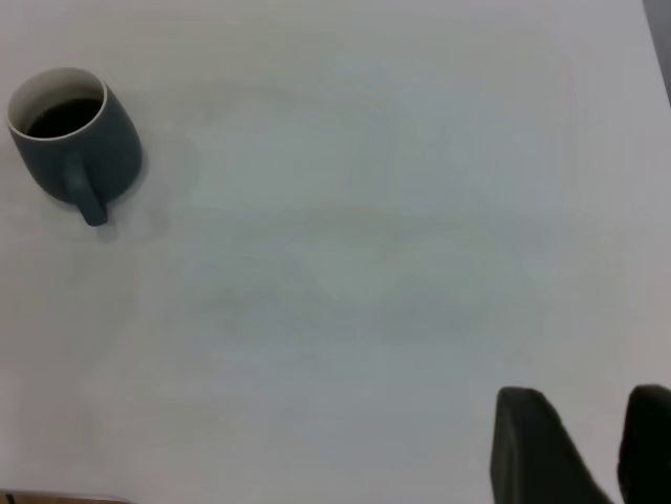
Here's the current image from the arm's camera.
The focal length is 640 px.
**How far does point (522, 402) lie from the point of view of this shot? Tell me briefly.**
11.6 cm or so.

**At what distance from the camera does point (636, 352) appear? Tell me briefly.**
Somewhere near 50.2 cm.

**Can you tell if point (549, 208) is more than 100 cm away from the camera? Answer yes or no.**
No.

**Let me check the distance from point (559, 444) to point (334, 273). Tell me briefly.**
I get 43.1 cm.

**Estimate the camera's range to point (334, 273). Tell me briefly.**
53.1 cm.

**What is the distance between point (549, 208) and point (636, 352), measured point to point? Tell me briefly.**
Somewhere around 14.2 cm.

